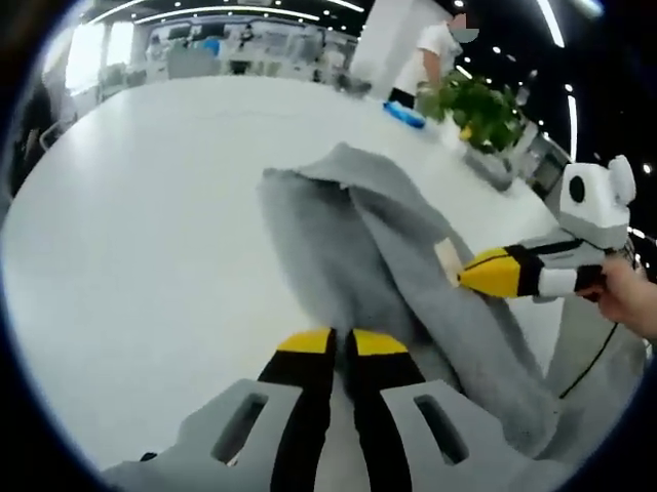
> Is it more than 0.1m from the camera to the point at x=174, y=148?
Yes
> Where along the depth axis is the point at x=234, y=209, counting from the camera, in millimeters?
Around 175mm.
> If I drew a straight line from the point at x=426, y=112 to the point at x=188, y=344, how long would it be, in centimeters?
They're about 73.6cm apart.
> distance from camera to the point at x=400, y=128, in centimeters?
Looks like 58.5cm.
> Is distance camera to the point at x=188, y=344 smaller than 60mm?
No
